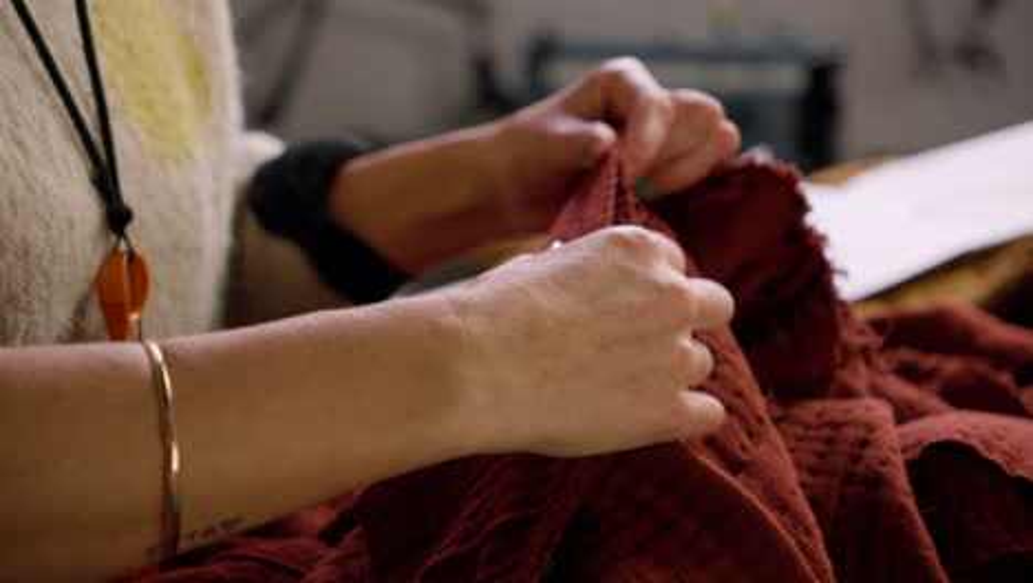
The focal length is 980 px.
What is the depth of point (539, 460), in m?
0.33
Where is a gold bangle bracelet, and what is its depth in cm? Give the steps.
Location: (168, 453)
Edges: (155, 343), (173, 555)
Size in pixels = √((173 − 155)² + (555 − 343)²) = 213 px
Physical size ≈ 6.0 cm
Distance = focal length × physical size / size in pixels = 980 × 6.0 / 213 = 27.6 cm
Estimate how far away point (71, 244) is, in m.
0.37
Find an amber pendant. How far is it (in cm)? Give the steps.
Location: (124, 294)
Edges: (122, 341), (124, 252)
Size in pixels = √((124 − 122)² + (341 − 252)²) = 89 px
Physical size ≈ 3.4 cm
Distance = focal length × physical size / size in pixels = 980 × 3.4 / 89 = 37.4 cm
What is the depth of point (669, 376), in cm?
32.8
